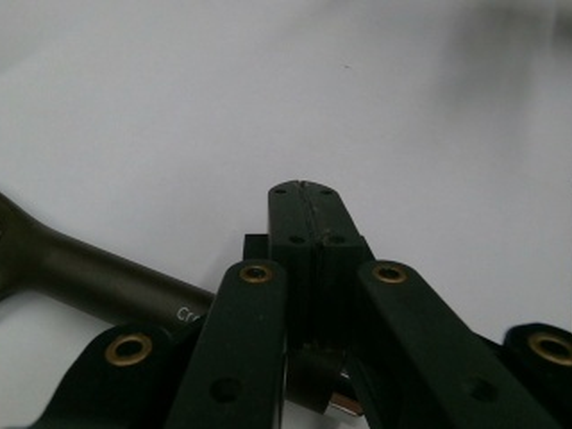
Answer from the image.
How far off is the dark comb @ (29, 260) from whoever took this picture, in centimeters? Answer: It's about 11.2 centimeters away.
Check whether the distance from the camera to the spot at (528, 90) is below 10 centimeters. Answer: no
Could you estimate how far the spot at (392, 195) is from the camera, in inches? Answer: Approximately 6.4 inches.
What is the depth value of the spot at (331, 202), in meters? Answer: About 0.099 meters.
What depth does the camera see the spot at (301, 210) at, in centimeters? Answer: The depth is 9.6 centimeters.
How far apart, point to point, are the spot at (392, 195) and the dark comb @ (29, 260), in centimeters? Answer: Estimated: 13.1 centimeters.
